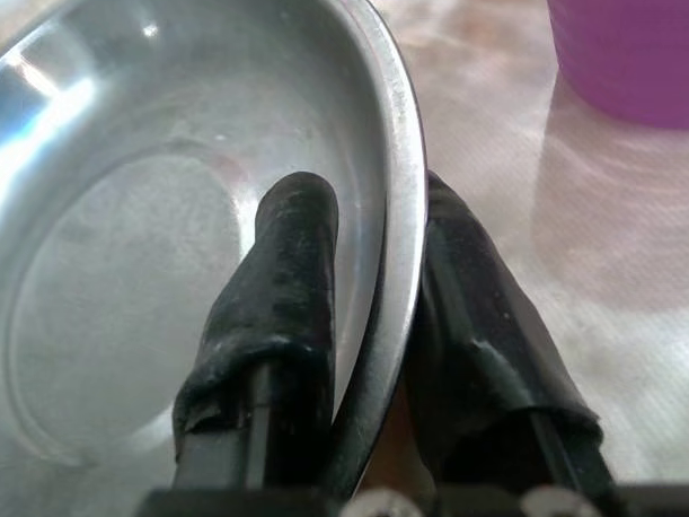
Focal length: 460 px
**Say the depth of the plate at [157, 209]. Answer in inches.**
about 5.5 in

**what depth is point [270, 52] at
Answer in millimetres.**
about 127 mm

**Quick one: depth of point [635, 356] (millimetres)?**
about 84 mm

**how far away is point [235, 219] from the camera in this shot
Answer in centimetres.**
about 12.5 cm

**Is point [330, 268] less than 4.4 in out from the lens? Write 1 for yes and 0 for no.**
1

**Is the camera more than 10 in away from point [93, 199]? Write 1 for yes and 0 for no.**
0

